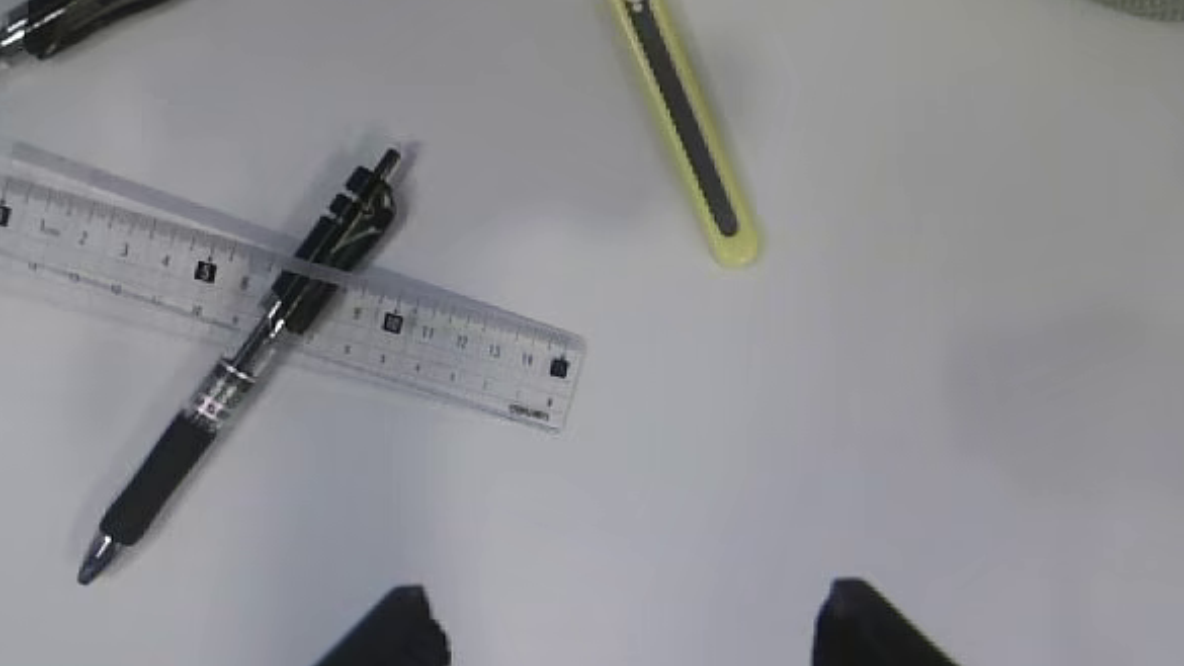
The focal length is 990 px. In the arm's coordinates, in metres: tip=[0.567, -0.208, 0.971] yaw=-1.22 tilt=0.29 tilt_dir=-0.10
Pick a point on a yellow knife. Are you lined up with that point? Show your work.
Yellow knife: at (679, 118)
Spot straight below the gripper: (534, 389)
Offset right in the image ≈ 0.044 m
Offset up in the image ≈ 0.079 m
Image right, in the arm's axes = (cos(yaw), sin(yaw)) = (cos(-1.22), sin(-1.22)) = (0.344, -0.939)
Image up, in the arm's axes = (-sin(yaw), cos(yaw)) = (0.939, 0.344)
Move = offset right * image right + offset up * image up = 0.044 * (0.344, -0.939) + 0.079 * (0.939, 0.344) = (0.089, -0.014) m
Target = tip + move = (0.567, -0.208) + (0.089, -0.014) = (0.656, -0.222) m
Length of the move = sqrt(0.089^2 + (-0.014)^2) = 0.090 m
Lined up (within 0.02 m)? 0.090 >= 0.02, so no
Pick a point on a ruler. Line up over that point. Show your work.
Ruler: at (284, 292)
Spot straight below the gripper: (534, 389)
Offset right in the image ≈ -0.069 m
Offset up in the image ≈ 0.030 m
Image right, in the arm's axes = (cos(yaw), sin(yaw)) = (cos(-1.22), sin(-1.22)) = (0.344, -0.939)
Image up, in the arm's axes = (-sin(yaw), cos(yaw)) = (0.939, 0.344)
Move = offset right * image right + offset up * image up = -0.069 * (0.344, -0.939) + 0.030 * (0.939, 0.344) = (0.004, 0.075) m
Target = tip + move = (0.567, -0.208) + (0.004, 0.075) = (0.571, -0.133) m
Length of the move = sqrt(0.004^2 + 0.075^2) = 0.075 m
Lined up before the move (within 0.02 m)? 0.075 >= 0.02, so no
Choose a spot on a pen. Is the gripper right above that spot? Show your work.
Pen: at (245, 363)
Spot straight below the gripper: (534, 389)
Offset right in the image ≈ -0.080 m
Offset up in the image ≈ 0.010 m
Image right, in the arm's axes = (cos(yaw), sin(yaw)) = (cos(-1.22), sin(-1.22)) = (0.344, -0.939)
Image up, in the arm's axes = (-sin(yaw), cos(yaw)) = (0.939, 0.344)
Move = offset right * image right + offset up * image up = -0.080 * (0.344, -0.939) + 0.010 * (0.939, 0.344) = (-0.018, 0.079) m
Target = tip + move = (0.567, -0.208) + (-0.018, 0.079) = (0.549, -0.129) m
Length of the move = sqrt((-0.018)^2 + 0.079^2) = 0.081 m
Lined up (within 0.02 m)? 0.081 >= 0.02, so no
